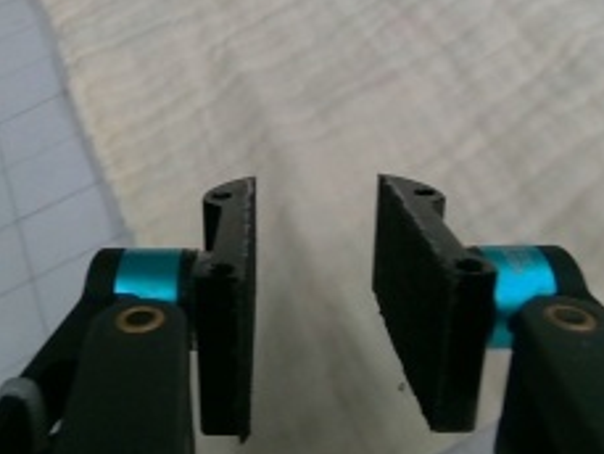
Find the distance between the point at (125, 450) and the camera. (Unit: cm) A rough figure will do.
5 centimetres

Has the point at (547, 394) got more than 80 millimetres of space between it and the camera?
no

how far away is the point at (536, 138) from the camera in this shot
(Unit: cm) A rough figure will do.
14 centimetres

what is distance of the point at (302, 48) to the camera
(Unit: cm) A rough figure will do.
17 centimetres

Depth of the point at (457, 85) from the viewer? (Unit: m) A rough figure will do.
0.15 metres

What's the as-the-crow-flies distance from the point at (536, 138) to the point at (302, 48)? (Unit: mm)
69 millimetres

